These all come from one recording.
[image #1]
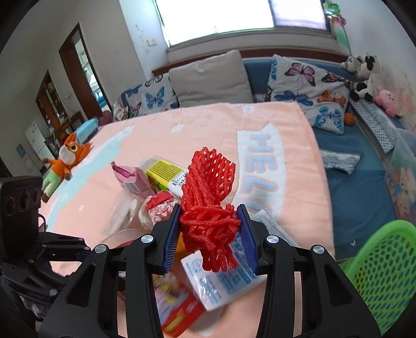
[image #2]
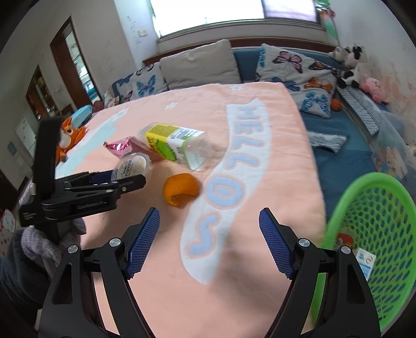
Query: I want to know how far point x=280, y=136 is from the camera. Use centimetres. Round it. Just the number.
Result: 27
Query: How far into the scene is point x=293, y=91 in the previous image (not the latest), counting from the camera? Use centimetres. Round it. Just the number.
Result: 83
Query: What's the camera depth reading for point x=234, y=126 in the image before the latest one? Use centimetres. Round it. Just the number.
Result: 38
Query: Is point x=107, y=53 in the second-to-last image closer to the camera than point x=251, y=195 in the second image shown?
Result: Nope
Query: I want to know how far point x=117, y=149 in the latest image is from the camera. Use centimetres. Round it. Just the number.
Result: 25
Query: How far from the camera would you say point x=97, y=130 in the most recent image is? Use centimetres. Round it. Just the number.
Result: 51
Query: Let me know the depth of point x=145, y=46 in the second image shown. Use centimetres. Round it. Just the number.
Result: 135
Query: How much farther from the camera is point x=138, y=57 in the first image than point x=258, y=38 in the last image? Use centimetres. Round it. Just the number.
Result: 22
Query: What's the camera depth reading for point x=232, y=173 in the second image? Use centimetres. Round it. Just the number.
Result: 23
